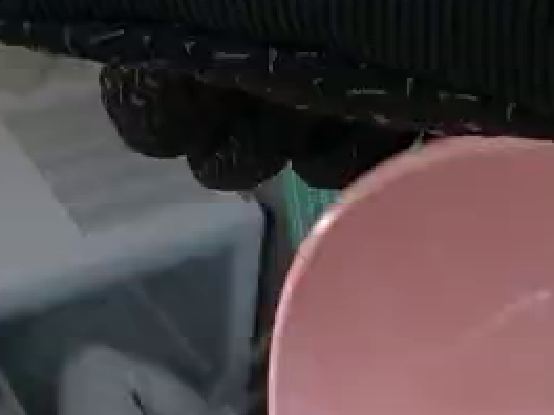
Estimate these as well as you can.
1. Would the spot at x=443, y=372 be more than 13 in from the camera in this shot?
no
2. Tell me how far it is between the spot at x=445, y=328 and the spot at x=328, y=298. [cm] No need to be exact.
2
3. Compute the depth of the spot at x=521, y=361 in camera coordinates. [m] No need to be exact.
0.15
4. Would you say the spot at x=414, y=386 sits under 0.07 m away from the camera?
no
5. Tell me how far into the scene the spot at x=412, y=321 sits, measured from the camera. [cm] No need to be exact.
14
